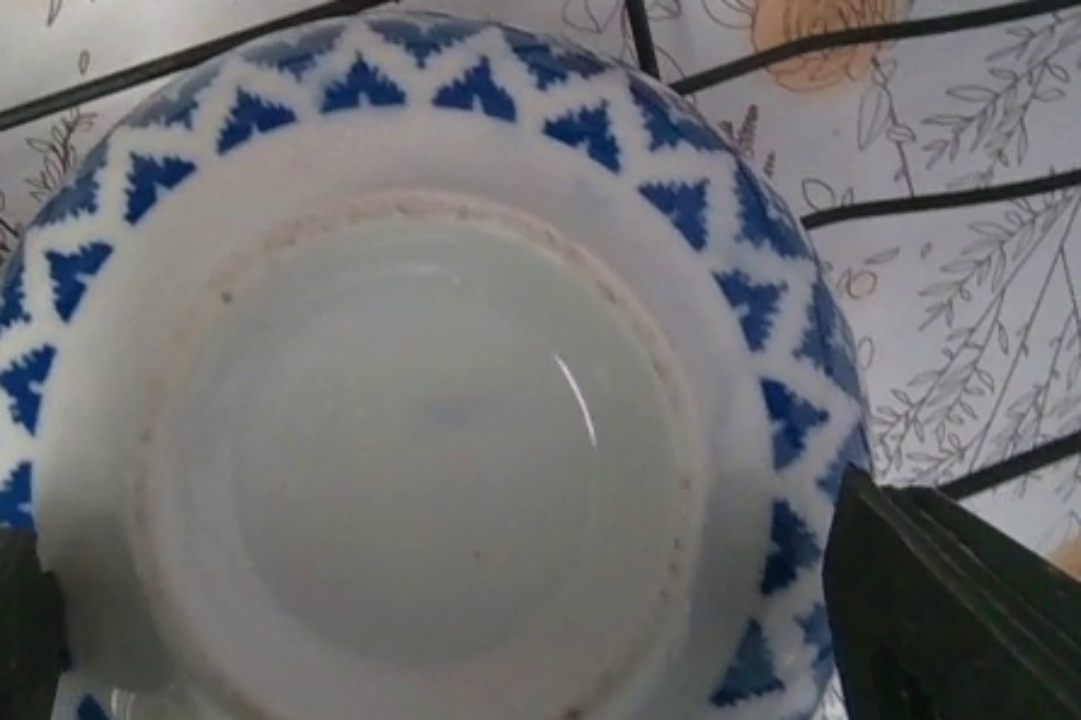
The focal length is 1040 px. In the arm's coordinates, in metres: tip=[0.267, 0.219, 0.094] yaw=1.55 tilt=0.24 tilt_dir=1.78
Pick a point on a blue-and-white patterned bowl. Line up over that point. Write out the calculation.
Blue-and-white patterned bowl: pixel (415, 391)
Going straight down, the gripper lands at: (437, 578)
Gap right in the picture ≈ -0.001 m
Gap up in the picture ≈ 0.017 m
Picture right, in the arm's axes = (cos(yaw), sin(yaw)) = (cos(1.55), sin(1.55)) = (0.021, 1.000)
Picture up, in the arm's axes = (-sin(yaw), cos(yaw)) = (-1.000, 0.021)
Move = gap right × picture right + gap up × picture up = -0.001 × (0.021, 1.000) + 0.017 × (-1.000, 0.021) = (-0.017, -0.001) m
Target = tip + move = (0.267, 0.219) + (-0.017, -0.001) = (0.250, 0.218) m
Length of the move = √((-0.017)² + (-0.001)²) = 0.017 m
Lined up before the move (within 0.02 m)? 0.017 < 0.02, so yes
